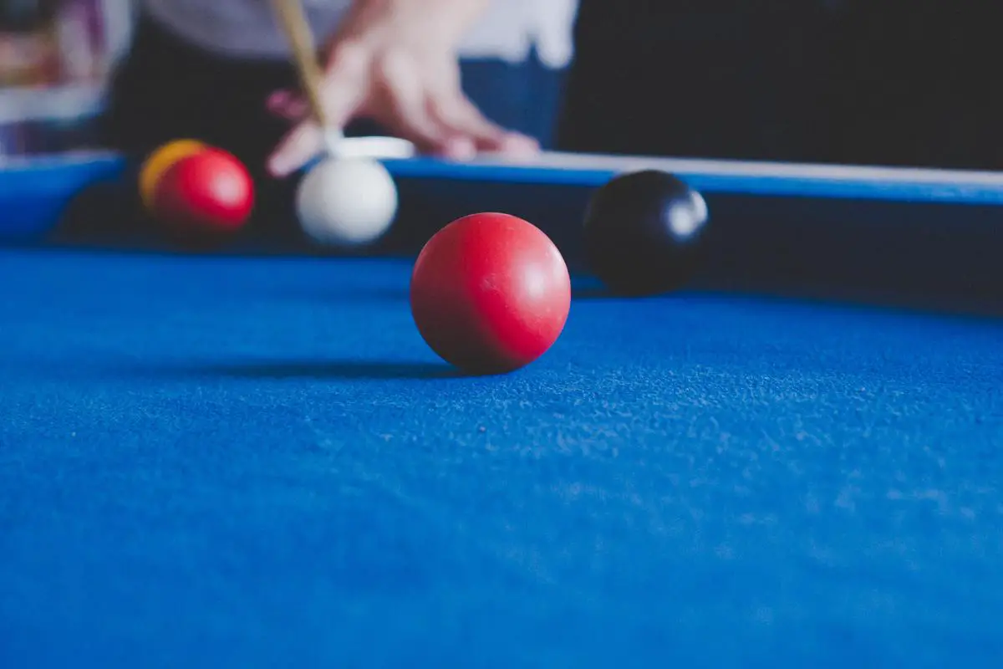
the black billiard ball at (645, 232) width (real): 5.1 cm
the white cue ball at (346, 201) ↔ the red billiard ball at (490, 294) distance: 22.7 cm
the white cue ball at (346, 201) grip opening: 4.7 cm
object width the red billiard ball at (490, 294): 5.3 cm
